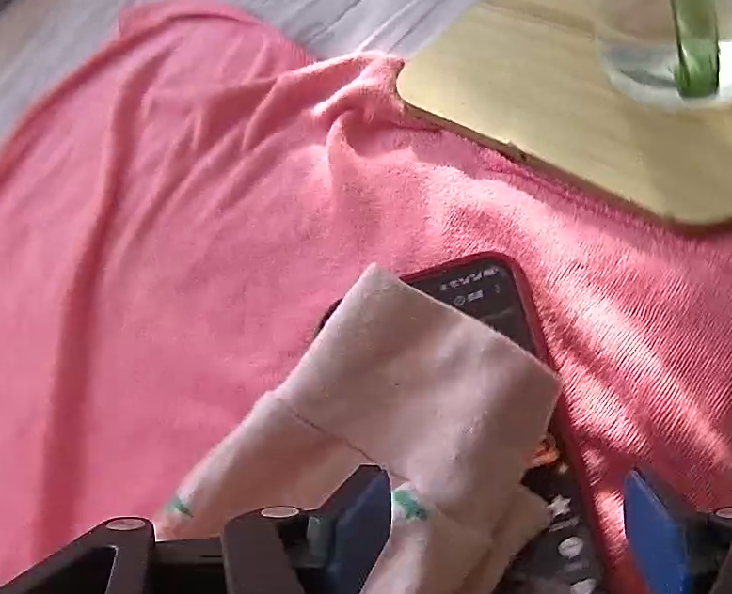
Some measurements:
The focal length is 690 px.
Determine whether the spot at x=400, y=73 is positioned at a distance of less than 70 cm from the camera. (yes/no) yes
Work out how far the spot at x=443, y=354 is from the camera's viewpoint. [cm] That's 19 cm.
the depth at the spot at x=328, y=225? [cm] It's 31 cm away.
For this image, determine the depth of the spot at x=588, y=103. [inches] Its depth is about 11 in.
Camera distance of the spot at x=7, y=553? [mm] Approximately 306 mm.
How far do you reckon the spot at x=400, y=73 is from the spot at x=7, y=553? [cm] Around 30 cm.
